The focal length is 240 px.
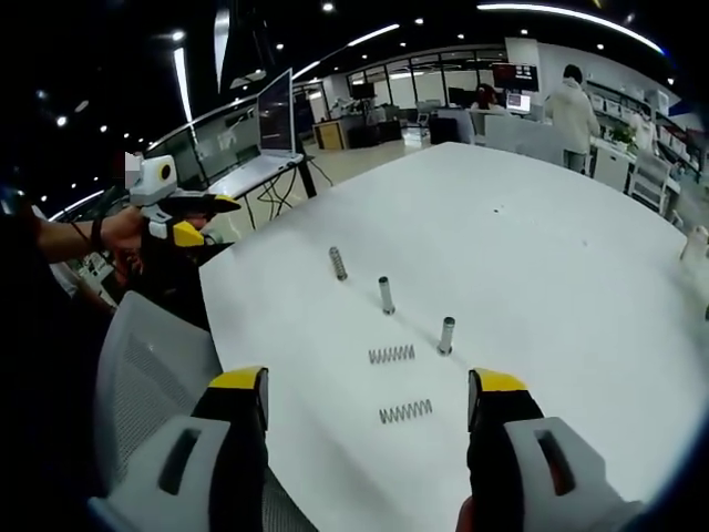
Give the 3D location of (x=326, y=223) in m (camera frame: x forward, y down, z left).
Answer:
(0.537, -0.113, 0.089)

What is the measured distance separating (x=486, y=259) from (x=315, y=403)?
1.060ft

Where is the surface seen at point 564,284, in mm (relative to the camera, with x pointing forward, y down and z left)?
(265, 20, -310)

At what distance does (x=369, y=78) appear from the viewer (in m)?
4.532

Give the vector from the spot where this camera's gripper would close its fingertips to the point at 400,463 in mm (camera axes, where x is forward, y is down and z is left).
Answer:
(38, 118, -30)

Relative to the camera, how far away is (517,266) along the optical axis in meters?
0.316

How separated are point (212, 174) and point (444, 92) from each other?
596.0 cm

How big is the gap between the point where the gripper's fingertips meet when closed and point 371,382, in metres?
0.127

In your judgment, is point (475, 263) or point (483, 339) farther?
point (475, 263)

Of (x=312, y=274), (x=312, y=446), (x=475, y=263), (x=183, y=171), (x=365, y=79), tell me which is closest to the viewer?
(x=312, y=446)

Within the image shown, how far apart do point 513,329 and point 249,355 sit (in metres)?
0.355

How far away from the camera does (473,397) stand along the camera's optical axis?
2.94 inches

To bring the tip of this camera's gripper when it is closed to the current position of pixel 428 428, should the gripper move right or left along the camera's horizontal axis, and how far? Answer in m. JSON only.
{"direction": "right", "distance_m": 0.058}

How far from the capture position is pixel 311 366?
0.266 metres

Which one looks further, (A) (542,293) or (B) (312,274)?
(B) (312,274)

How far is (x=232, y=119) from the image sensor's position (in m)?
4.286

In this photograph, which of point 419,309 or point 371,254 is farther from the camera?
point 371,254

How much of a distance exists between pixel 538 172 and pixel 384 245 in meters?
0.669

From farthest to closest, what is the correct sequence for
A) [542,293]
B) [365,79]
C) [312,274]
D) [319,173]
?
[365,79], [319,173], [312,274], [542,293]

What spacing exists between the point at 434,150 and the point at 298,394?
1030 millimetres

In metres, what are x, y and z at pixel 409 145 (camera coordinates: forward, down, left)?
(3.992, -2.415, -0.866)

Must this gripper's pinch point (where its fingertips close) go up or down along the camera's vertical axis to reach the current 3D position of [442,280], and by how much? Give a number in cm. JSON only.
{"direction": "up", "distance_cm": 4.8}

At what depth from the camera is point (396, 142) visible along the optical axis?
171.75 inches

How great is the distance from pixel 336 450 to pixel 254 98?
680.7 cm

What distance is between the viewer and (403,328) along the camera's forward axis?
0.284m

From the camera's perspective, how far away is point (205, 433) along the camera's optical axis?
42mm

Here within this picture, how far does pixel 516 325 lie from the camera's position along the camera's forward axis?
0.805 ft
